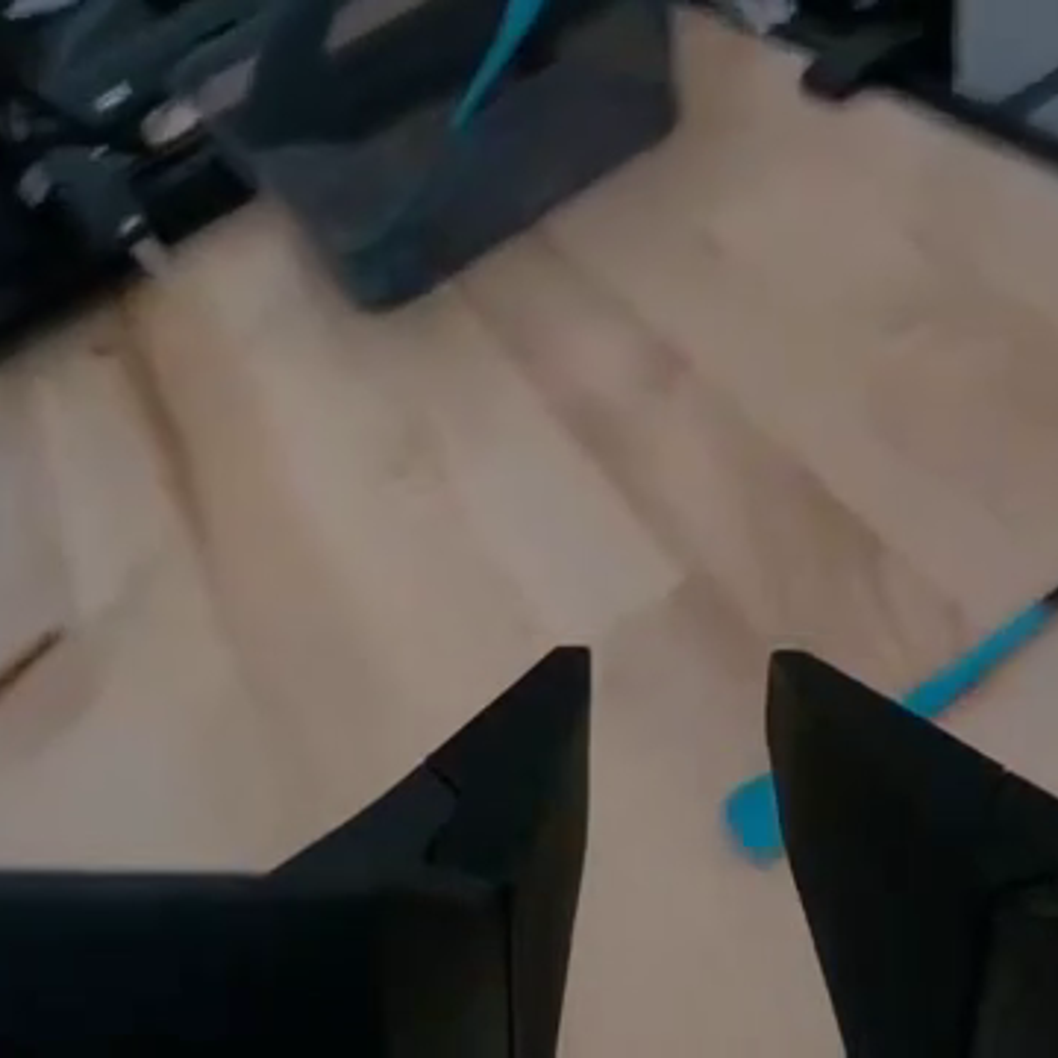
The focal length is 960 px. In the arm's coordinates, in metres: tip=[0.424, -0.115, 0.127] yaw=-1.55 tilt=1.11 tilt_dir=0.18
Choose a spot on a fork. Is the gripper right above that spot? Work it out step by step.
Fork: at (1044, 601)
Spot straight below the gripper: (845, 1019)
Offset right in the picture ≈ 0.066 m
Offset up in the picture ≈ 0.093 m
Picture right, in the arm's axes = (cos(yaw), sin(yaw)) = (cos(-1.55), sin(-1.55)) = (0.021, -1.000)
Picture up, in the arm's axes = (-sin(yaw), cos(yaw)) = (1.000, 0.021)
Move = offset right × picture right + offset up × picture up = 0.066 × (0.021, -1.000) + 0.093 × (1.000, 0.021) = (0.094, -0.064) m
Target = tip + move = (0.424, -0.115) + (0.094, -0.064) = (0.518, -0.179) m
Length of the move = √(0.094² + (-0.064)²) = 0.114 m
Lined up (within 0.02 m)? 0.114 ≥ 0.02, so no
